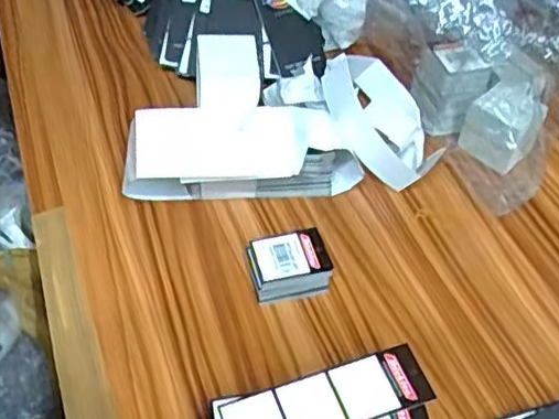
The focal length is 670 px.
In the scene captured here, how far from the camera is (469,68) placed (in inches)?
20.78

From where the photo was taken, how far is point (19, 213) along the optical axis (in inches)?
24.45

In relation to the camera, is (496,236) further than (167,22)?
No

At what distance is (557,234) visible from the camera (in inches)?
20.04

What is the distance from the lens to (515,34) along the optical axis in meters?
0.49

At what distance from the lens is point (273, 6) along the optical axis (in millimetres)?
607

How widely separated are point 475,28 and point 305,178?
0.17 meters

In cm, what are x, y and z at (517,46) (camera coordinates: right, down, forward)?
(17.5, -11.9, 49.3)

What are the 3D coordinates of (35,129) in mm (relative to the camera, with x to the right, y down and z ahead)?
(-231, -76, 626)

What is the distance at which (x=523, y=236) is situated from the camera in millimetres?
506

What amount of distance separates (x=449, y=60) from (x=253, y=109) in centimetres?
18.8

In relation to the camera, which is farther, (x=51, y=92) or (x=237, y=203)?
(x=51, y=92)

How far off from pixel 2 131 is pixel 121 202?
0.657ft

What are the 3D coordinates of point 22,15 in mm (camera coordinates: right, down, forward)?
(-277, -209, 711)

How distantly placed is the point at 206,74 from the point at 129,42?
0.733 feet

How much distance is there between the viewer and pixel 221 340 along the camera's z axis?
452mm

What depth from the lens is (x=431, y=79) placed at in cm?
55.0

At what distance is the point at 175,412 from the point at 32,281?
0.22 meters

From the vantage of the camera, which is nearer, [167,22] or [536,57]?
[536,57]

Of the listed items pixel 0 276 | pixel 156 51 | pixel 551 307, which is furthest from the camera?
pixel 156 51

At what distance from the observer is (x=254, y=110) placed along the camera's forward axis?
47.4 centimetres

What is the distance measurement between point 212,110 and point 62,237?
149 millimetres

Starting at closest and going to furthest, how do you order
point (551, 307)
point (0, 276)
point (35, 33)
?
point (551, 307)
point (0, 276)
point (35, 33)
